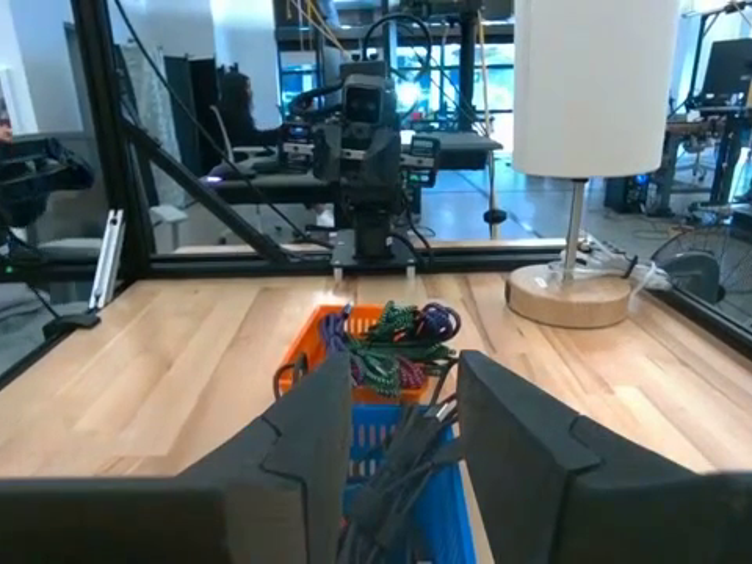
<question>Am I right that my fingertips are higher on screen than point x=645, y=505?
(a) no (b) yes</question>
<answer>(b) yes</answer>
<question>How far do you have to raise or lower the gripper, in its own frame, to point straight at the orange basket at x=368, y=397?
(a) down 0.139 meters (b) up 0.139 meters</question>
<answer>(a) down 0.139 meters</answer>
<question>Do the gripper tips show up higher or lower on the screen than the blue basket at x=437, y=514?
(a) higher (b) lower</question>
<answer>(a) higher</answer>
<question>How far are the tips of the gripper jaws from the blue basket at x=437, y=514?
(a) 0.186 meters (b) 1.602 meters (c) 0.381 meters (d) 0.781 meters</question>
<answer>(a) 0.186 meters</answer>
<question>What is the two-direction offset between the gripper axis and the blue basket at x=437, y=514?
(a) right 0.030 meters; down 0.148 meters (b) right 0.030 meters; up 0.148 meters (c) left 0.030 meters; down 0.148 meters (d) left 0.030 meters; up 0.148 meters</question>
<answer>(a) right 0.030 meters; down 0.148 meters</answer>
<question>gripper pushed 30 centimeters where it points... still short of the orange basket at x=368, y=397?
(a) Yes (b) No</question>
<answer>(b) No</answer>
